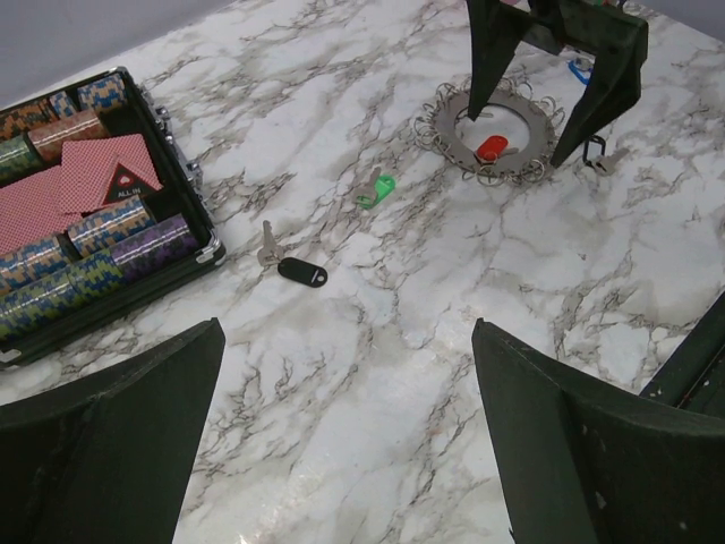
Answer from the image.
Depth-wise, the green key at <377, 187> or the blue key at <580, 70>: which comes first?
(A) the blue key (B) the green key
B
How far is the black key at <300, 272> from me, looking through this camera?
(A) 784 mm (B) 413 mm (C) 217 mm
B
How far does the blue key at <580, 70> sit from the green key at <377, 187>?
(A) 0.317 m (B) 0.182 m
A
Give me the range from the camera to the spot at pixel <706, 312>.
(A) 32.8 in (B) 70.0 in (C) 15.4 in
C
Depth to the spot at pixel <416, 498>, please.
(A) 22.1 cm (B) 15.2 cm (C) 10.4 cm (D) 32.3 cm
D
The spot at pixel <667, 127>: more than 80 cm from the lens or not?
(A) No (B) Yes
A
